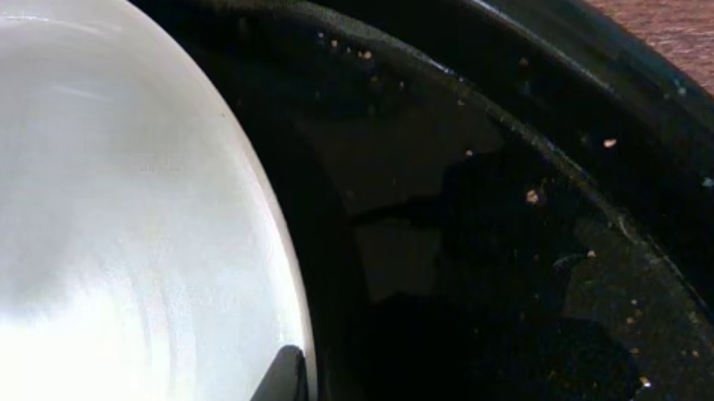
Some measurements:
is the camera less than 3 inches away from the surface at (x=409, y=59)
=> No
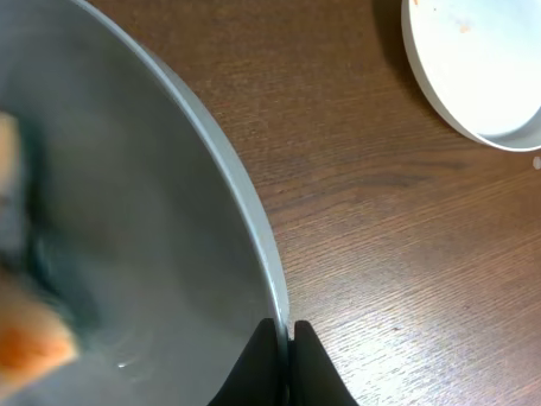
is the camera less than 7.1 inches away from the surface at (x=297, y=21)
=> No
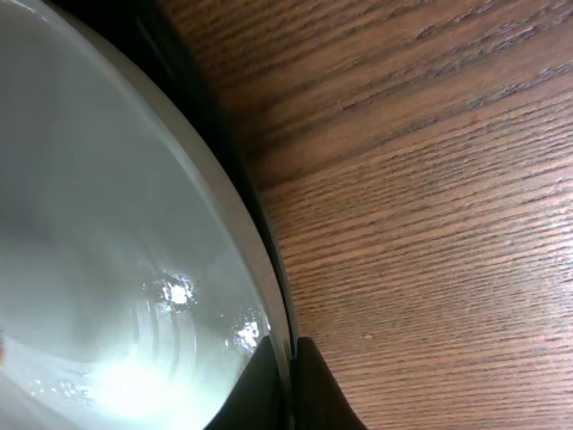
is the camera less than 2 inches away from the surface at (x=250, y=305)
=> No
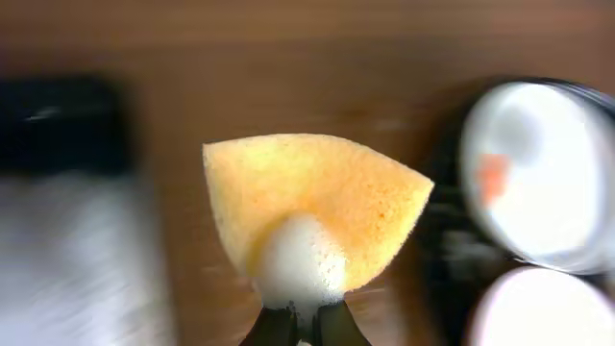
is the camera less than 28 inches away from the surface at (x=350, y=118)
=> Yes
